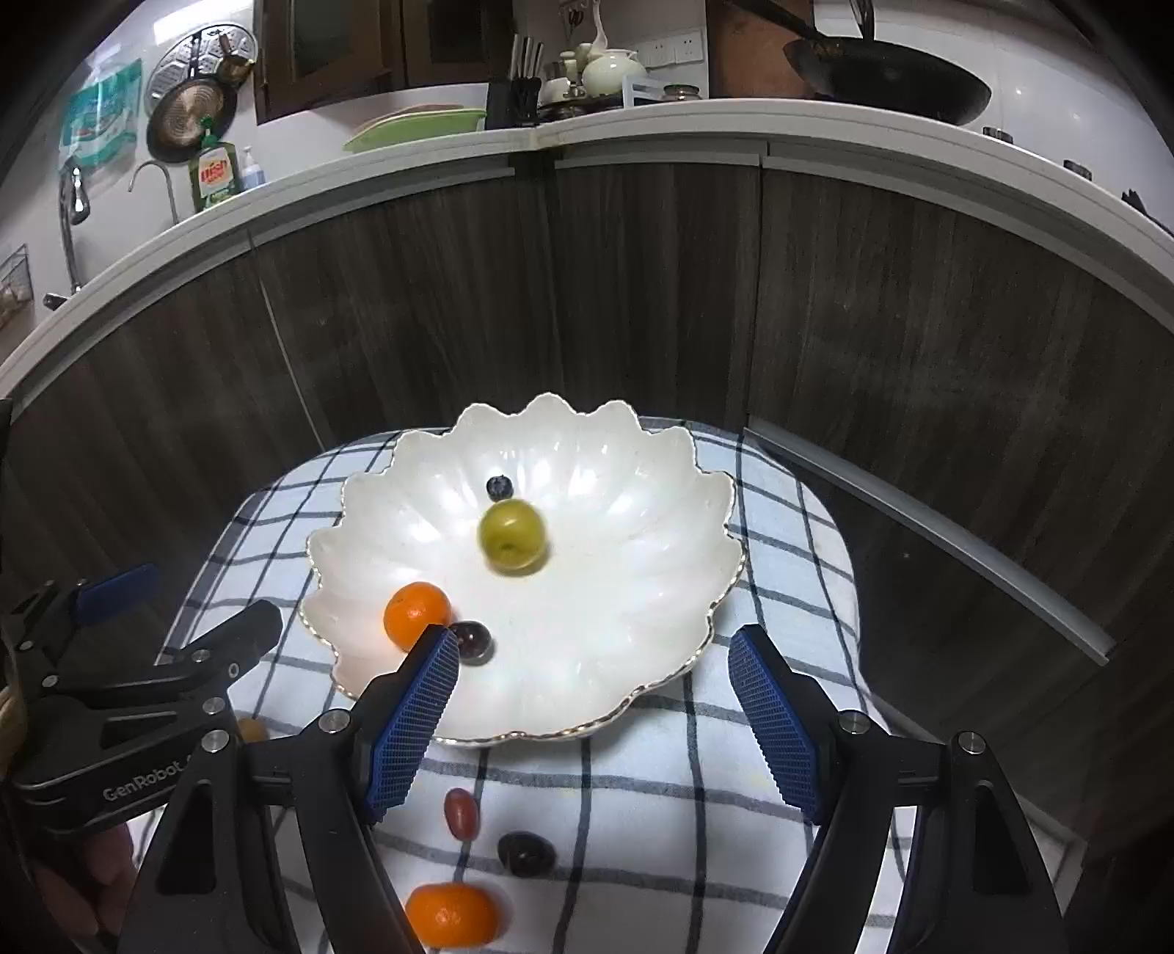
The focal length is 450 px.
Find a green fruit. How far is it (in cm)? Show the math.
Position in the image: (512, 536)
Edge pixels: (499, 501), (524, 568)
Apparent size = sqrt((524 - 499)^2 + (568 - 501)^2) = 72 px
Real size: about 5.0 cm
Distance = focal length * real size / apparent size = 450 * 5.0 / 72 = 31.2 cm
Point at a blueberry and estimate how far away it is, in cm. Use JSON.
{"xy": [500, 485], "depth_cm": 37.0}
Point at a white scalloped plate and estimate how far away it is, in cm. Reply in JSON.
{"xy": [624, 588], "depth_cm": 30.3}
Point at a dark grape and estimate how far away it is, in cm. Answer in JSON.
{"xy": [474, 639], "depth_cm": 25.9}
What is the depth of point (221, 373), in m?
0.415
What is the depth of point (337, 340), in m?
0.515
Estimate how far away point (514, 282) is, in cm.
66.0
